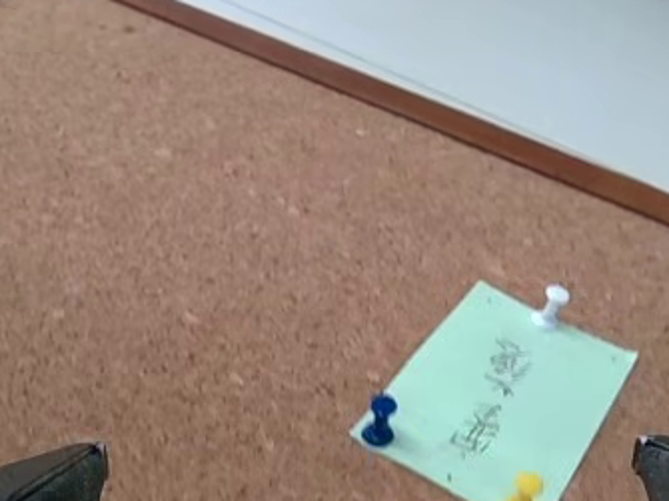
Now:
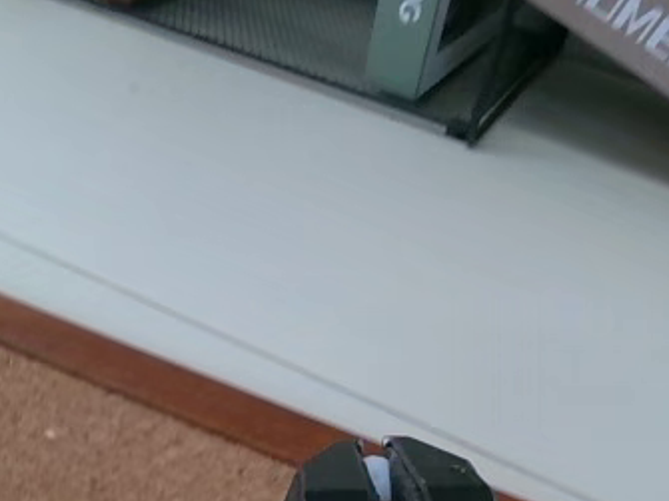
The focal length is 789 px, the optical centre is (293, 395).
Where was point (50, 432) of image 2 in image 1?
[359, 131]
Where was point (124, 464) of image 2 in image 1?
[411, 153]
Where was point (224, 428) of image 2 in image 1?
[479, 142]
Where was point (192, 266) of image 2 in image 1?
[446, 61]
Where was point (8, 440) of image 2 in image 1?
[333, 132]
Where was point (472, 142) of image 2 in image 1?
out of view
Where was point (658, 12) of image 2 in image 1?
out of view
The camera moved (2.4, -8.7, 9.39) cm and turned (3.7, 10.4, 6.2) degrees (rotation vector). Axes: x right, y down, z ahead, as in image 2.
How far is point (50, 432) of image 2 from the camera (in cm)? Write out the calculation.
In image 1: (359, 131)
Lens distortion: small
With the camera's turn undone = (359, 131) rotated by (-3.7, -10.4, -6.2) degrees = (190, 188)
Shift in y = 188 - 432 = -244 px
Pixels from centre = 188 - 395 = -207 px
Depth = (focal length * move down - pixels from centre * move ahead) / shift = (789 * (-8.7) - (-207) * 9.39) / (-244) = (-6864.3 - (-1943.73)) / (-244) = -4920.57 / (-244) = 20.2 cm
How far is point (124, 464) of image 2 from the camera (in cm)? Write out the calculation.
In image 1: (411, 153)
Lens distortion: small
With the camera's turn undone = (411, 153) rotated by (-3.7, -10.4, -6.2) degrees = (243, 206)
Shift in y = 206 - 464 = -258 px
Pixels from centre = 206 - 395 = -189 px
Depth = (focal length * move down - pixels from centre * move ahead) / shift = (789 * (-8.7) - (-189) * 9.39) / (-258) = (-6864.3 - (-1774.71)) / (-258) = -5089.59 / (-258) = 19.7 cm
